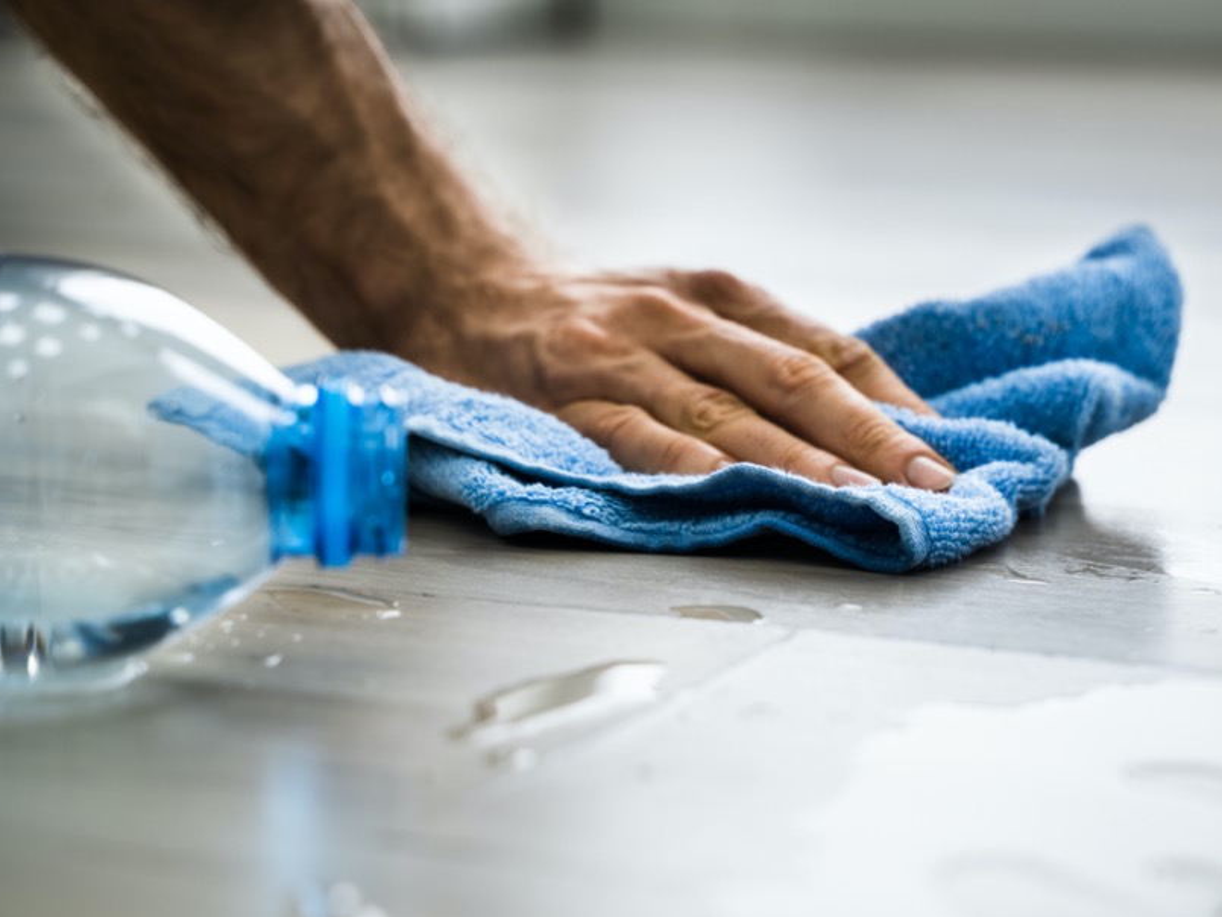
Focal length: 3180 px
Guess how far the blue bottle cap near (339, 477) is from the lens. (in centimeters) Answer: 67.7 cm or so.
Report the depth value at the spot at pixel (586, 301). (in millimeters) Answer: The camera is 900 mm from the spot at pixel (586, 301).
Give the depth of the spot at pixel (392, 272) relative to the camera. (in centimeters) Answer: It's roughly 92.4 cm from the lens.
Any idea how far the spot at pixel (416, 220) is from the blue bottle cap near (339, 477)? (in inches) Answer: That's roughly 10.5 in.
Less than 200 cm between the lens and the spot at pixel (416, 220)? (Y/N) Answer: Y
